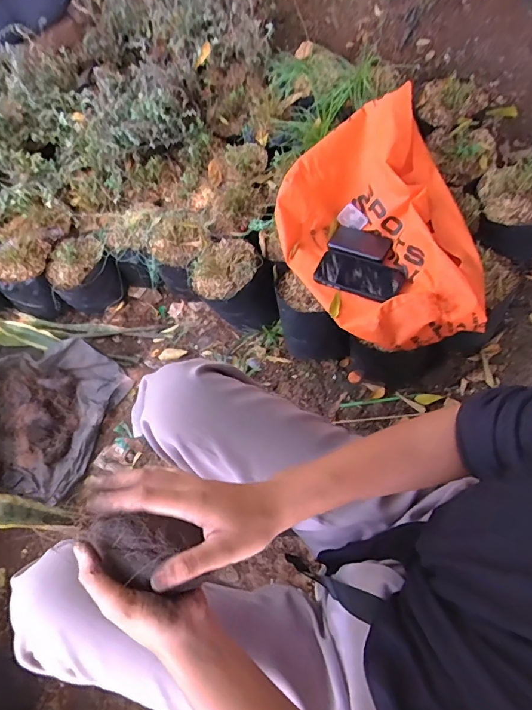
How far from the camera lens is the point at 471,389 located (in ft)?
2.719

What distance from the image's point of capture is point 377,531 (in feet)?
1.553

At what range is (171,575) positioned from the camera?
0.300 meters

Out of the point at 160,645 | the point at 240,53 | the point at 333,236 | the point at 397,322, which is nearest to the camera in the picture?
the point at 160,645

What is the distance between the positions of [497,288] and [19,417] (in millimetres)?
1029

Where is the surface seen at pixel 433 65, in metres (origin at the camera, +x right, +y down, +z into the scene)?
(0.443, -0.767, 1.117)

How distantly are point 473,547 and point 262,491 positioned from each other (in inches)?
6.26

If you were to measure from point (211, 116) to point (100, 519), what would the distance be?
41.90 inches

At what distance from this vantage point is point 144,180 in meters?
1.042

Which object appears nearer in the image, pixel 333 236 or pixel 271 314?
pixel 333 236

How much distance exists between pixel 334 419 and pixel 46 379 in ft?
2.247

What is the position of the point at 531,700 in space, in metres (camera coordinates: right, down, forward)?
(0.122, 0.159, 0.199)

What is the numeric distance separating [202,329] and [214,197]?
0.310 meters

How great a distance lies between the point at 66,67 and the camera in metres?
1.105

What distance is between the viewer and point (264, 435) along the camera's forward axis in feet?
1.490

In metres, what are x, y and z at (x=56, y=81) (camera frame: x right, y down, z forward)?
(-0.552, -0.719, 1.081)

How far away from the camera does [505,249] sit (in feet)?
2.876

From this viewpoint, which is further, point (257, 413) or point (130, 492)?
point (257, 413)

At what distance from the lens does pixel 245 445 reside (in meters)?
0.447

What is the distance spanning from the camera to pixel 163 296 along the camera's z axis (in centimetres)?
108.3

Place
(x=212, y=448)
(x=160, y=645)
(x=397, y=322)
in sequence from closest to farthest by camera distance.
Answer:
1. (x=160, y=645)
2. (x=212, y=448)
3. (x=397, y=322)

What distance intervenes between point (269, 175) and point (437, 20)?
2.055 feet

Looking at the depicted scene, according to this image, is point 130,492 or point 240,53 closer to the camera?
point 130,492
